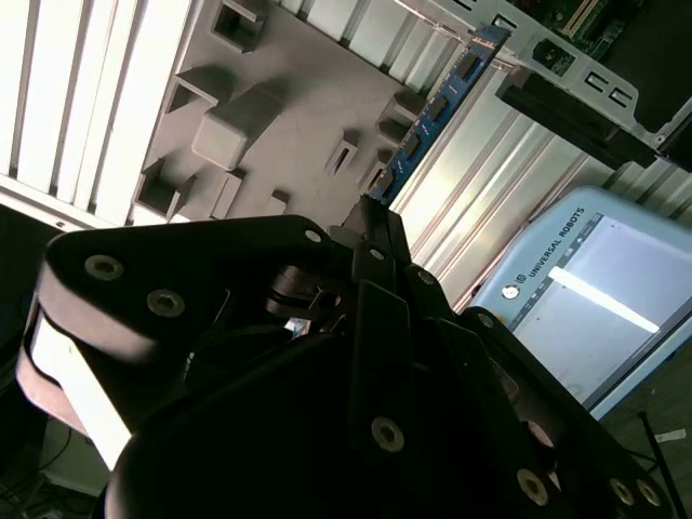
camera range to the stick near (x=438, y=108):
17 centimetres
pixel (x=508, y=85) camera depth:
24 centimetres
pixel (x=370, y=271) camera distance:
11 centimetres
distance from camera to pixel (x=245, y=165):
40 centimetres
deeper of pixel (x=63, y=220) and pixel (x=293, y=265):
pixel (x=63, y=220)
